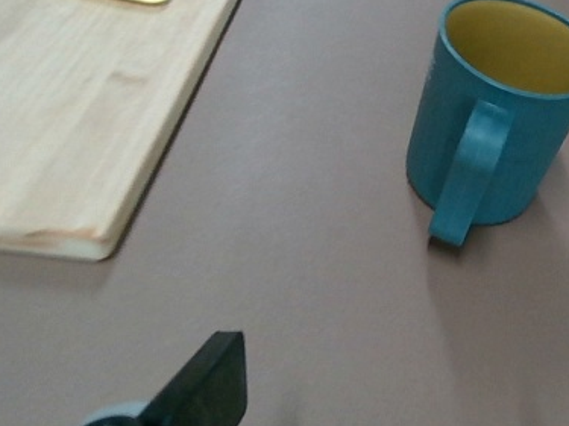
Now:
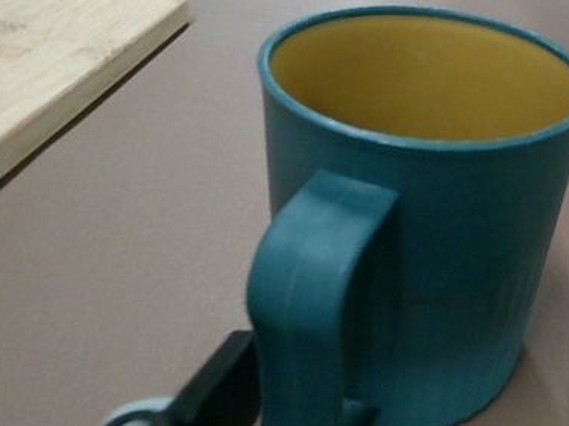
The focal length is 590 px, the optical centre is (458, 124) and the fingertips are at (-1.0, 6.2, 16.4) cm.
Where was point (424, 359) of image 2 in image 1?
[501, 189]
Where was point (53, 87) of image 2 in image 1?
out of view
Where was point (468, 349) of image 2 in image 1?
[520, 186]
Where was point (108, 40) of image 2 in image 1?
out of view
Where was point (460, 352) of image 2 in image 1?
[517, 187]
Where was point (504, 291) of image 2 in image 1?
[539, 161]
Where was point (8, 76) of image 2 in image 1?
out of view
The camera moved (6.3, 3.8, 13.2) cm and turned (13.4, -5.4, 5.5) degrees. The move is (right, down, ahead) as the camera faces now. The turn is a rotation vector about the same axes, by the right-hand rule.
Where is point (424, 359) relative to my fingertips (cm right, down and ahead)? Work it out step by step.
Match in image 1: (501, 189)
Lens distortion: small
Without the rotation = (501, 189) rotated by (-13.4, 5.4, -5.5) degrees = (575, 329)
Shift in x = 575 - 424 = 151 px
Pixels from centre = 575 - 458 = 117 px
Depth = (focal length * move right - pixels from centre * move ahead) / shift = (590 * 6.3 - 117 * 13.2) / 151 = (3717 - 1544.4) / 151 = 2172.6 / 151 = 14.4 cm
Right of the camera = (x - centre x) * depth / focal length = (424 - 458) * 14.4 / 590 = -0.8 cm
Down from the camera = (y - centre y) * depth / focal length = (359 - 124) * 14.4 / 590 = 5.7 cm
Offset = (right, down, depth) - fingertips = (-0.8, 5.7, 14.4) - (-1.0, 6.2, 16.4) = (0.2, -0.5, -2.0) cm
Is that point where the fingertips would close? yes
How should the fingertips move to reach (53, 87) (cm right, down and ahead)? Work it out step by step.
Match in image 1: out of view, so can't triangulate
Depth by eye ~ 26.3 cm
Right of the camera ~ -18.3 cm
Down from the camera ~ -1.7 cm
Offset = (right, down, depth) - fingertips = (-18.3, -1.7, 26.3) - (-1.0, 6.2, 16.4) = (-17.3, -7.9, 9.9) cm
Is that point where the fingertips would close? no
